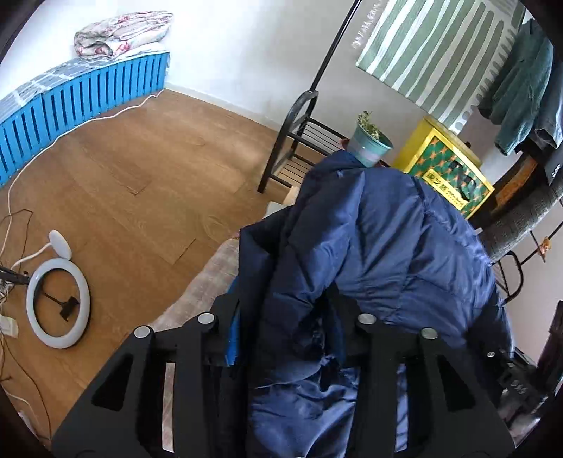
### Tell me the distance from the viewpoint to the navy quilted puffer jacket seen at (x=380, y=247). (Unit: inches)
(Use 'N/A' if it's out of view.)
5.3

### Along the viewing direction, how far away is pixel (x=436, y=101)? (Unit: inches)
18.4

